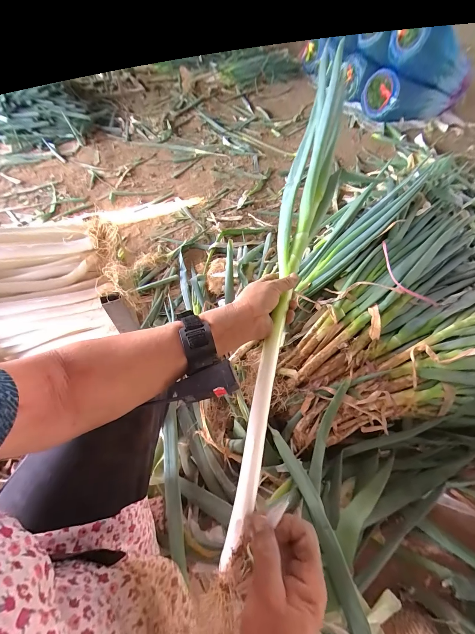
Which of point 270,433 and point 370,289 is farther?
point 370,289

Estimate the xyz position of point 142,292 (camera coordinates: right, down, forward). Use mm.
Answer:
(-364, -94, 969)

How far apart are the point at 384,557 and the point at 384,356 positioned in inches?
16.95

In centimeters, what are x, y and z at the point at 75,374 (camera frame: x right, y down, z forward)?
(-16.2, 5.7, 25.2)

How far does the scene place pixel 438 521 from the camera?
0.632 metres

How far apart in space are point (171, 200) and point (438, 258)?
119.5 cm

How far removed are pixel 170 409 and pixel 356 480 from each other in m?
0.488

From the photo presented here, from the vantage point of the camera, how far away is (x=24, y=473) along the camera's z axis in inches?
11.03

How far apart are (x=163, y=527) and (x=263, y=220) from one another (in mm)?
1240

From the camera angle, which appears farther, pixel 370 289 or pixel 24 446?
pixel 370 289

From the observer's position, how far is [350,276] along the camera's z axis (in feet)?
2.553

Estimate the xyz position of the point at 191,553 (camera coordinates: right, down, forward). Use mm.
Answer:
(-79, 410, 439)

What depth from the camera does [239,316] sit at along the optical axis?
31.5 centimetres

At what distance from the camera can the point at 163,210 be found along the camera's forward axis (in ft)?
4.290

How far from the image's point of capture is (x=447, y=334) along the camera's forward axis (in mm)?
690

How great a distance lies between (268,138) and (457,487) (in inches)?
92.10

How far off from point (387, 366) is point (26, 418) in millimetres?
735

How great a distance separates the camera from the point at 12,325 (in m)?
0.472

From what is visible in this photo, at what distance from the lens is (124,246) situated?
3.567 ft

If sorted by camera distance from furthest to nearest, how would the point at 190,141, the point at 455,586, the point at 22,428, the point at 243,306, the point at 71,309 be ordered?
the point at 190,141, the point at 455,586, the point at 71,309, the point at 243,306, the point at 22,428

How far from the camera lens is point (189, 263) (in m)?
1.138

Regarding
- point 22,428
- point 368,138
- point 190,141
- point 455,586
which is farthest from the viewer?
point 368,138

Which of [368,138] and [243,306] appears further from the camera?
[368,138]
